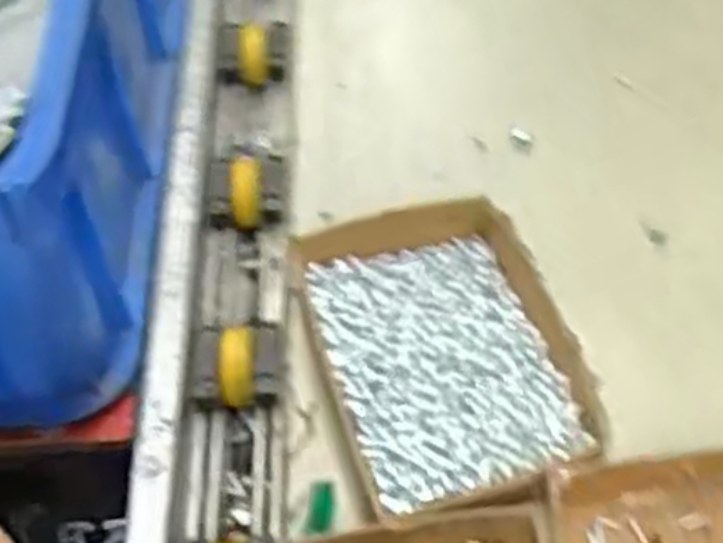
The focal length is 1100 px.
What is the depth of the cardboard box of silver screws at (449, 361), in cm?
72.1
